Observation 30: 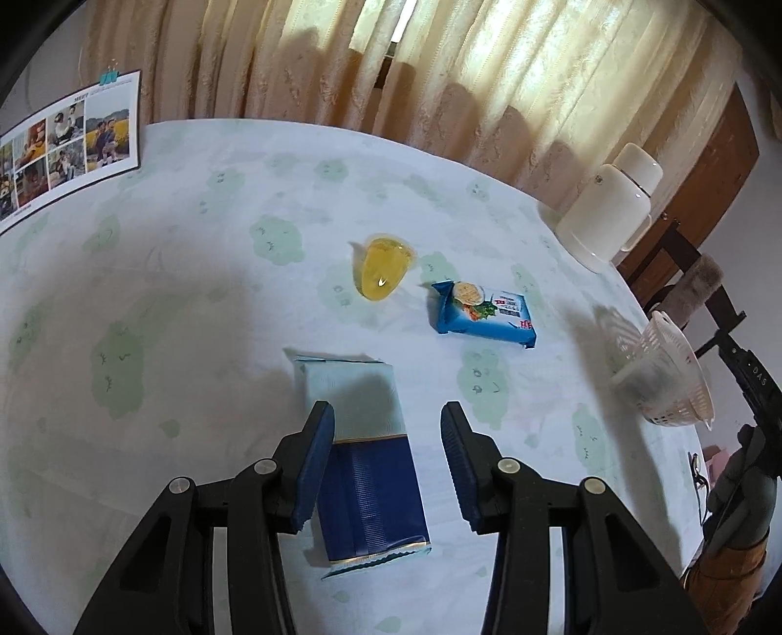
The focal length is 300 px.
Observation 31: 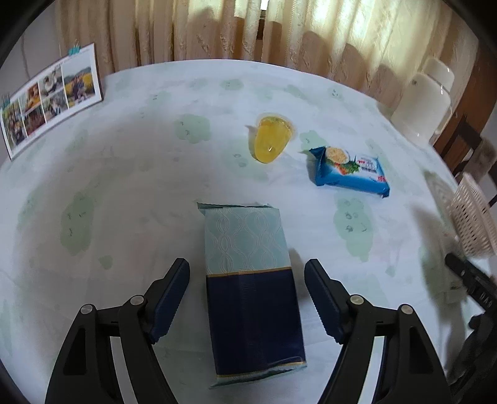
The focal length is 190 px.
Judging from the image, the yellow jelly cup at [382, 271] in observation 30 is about 5 cm long.
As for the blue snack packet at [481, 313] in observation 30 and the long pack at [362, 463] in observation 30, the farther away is the blue snack packet.
